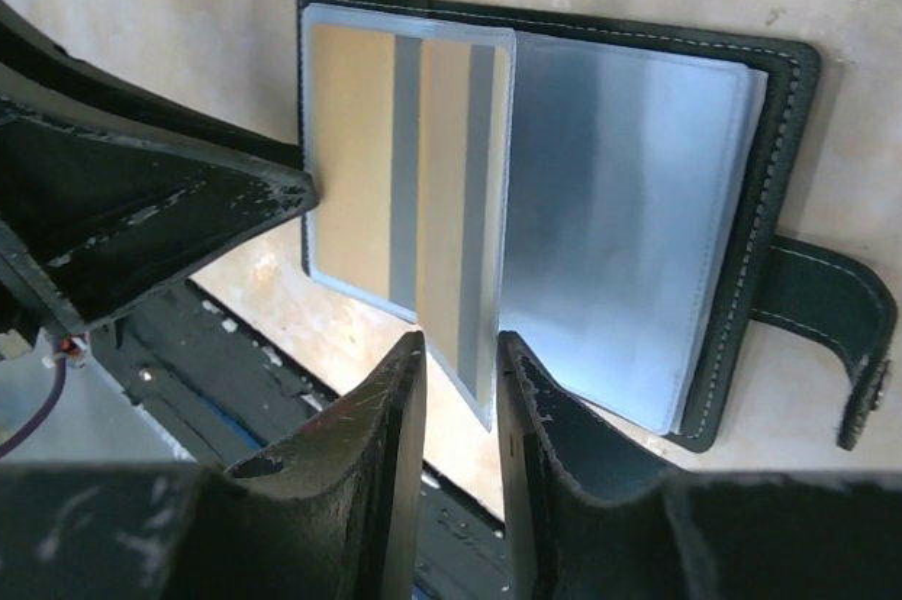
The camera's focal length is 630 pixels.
Question: What lateral correction lines the TCP up with the card holder near (796,287)?
(1) right by 7.5 centimeters (2) left by 7.5 centimeters
Answer: 1

